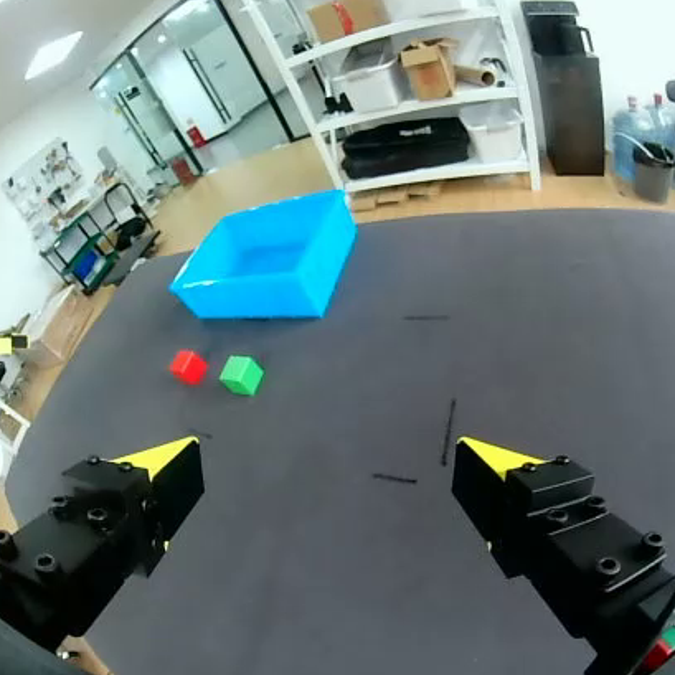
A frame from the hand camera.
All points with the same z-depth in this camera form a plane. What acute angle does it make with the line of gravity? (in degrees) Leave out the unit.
46

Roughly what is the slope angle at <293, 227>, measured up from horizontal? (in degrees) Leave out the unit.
85

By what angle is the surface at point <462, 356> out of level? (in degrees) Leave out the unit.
0

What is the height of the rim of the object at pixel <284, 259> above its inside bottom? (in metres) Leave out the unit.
0.07

